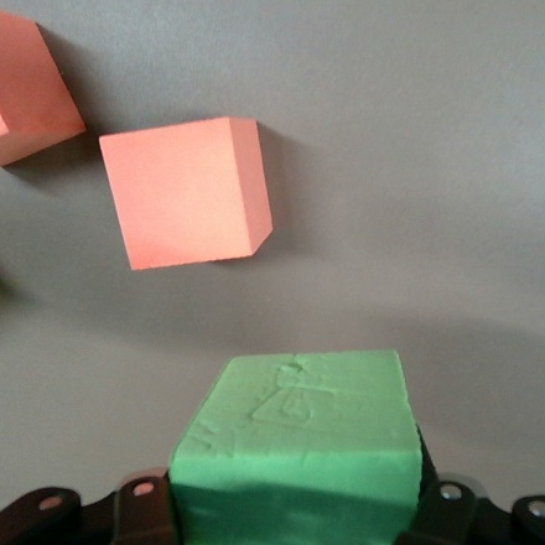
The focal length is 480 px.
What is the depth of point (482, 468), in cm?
32.0
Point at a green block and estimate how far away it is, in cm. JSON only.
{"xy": [296, 466], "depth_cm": 10.7}
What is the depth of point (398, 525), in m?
0.110
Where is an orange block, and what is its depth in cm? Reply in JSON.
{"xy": [8, 107], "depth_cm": 21.2}
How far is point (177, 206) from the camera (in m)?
0.217
